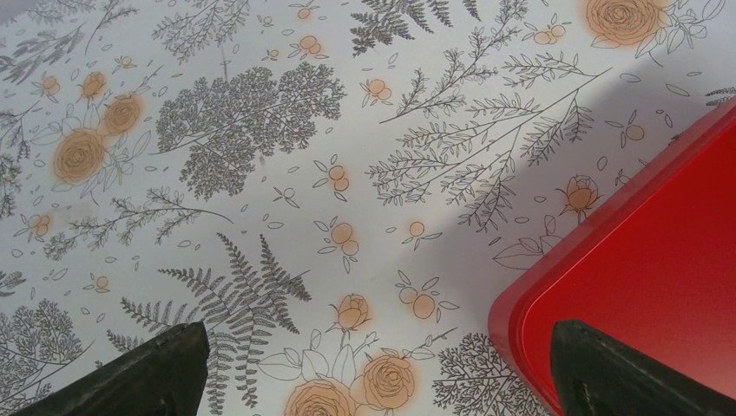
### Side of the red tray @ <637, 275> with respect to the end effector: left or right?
right

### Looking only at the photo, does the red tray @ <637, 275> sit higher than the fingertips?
yes

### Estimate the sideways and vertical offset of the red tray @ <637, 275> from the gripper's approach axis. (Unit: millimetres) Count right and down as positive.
[113, 23]

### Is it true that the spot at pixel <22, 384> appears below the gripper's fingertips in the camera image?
yes

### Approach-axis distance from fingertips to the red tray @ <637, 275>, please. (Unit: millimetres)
62

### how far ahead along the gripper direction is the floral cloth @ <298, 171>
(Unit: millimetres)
146

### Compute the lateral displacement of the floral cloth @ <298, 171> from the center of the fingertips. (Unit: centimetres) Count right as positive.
-4.8

